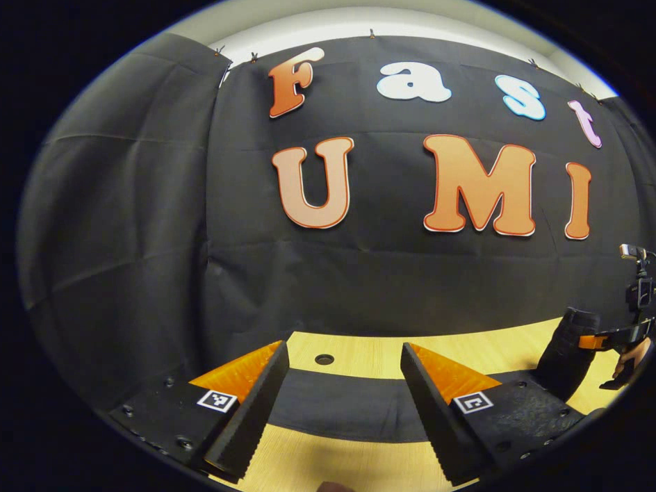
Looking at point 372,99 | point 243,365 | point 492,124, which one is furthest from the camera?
point 372,99

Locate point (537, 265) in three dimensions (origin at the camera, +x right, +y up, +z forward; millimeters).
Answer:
(562, -57, 399)

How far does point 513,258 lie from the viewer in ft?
1.435

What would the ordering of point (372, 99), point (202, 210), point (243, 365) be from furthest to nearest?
point (202, 210), point (372, 99), point (243, 365)

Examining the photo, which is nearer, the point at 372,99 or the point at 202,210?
the point at 372,99

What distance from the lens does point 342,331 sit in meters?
0.701

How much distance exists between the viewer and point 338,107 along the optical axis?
0.619 m

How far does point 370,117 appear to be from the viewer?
0.583m

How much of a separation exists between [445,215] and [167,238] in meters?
0.925

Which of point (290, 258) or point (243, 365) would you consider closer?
point (243, 365)

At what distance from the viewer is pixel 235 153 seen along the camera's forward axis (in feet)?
2.563

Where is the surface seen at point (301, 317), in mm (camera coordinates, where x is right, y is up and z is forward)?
(-100, -291, 765)

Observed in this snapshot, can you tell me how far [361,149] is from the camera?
2.006 ft

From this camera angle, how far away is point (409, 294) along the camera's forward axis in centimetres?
59.3

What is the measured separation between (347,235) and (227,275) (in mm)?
535

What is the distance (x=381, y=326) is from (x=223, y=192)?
0.815 meters

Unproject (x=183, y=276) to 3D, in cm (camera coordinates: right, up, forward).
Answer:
(-56.9, -13.1, 73.4)

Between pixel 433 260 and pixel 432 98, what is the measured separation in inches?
22.65

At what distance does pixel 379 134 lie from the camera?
0.582 meters

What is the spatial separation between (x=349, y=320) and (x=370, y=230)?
33.4 cm

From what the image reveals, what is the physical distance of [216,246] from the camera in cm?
85.4

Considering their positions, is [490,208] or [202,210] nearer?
[490,208]

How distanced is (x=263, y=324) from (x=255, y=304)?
0.321ft
